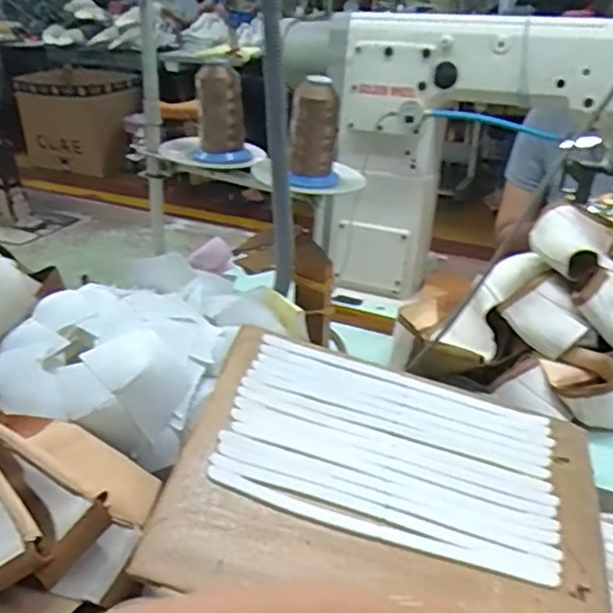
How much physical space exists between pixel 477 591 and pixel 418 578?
0.049 meters

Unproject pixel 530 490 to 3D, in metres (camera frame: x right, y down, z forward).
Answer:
(0.209, 0.172, 0.578)

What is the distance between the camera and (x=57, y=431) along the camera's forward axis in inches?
21.95

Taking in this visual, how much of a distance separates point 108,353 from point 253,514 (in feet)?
0.676

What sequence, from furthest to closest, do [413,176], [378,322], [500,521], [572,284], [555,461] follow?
1. [378,322]
2. [413,176]
3. [572,284]
4. [555,461]
5. [500,521]

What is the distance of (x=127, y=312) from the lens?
65.1 centimetres

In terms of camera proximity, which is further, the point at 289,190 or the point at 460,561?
the point at 289,190

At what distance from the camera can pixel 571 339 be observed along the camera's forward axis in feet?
2.373

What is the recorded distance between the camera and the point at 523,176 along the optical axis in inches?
45.78

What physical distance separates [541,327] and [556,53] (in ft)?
1.167

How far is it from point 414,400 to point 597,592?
0.231m

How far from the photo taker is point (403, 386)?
0.660 m

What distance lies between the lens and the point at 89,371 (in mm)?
581

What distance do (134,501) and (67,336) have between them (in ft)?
0.660

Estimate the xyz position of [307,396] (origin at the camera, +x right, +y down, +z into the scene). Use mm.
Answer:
(1, 90, 617)

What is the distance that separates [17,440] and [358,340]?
1.669 ft

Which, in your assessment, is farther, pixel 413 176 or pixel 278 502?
pixel 413 176

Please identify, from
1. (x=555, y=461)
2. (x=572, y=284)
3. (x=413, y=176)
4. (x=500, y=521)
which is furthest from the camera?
(x=413, y=176)

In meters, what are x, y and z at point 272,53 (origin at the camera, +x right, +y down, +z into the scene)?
(-0.032, -0.235, 0.577)

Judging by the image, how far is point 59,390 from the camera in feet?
1.976

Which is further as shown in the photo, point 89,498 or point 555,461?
point 555,461

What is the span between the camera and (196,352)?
62.4 centimetres

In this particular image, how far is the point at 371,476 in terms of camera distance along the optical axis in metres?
0.564
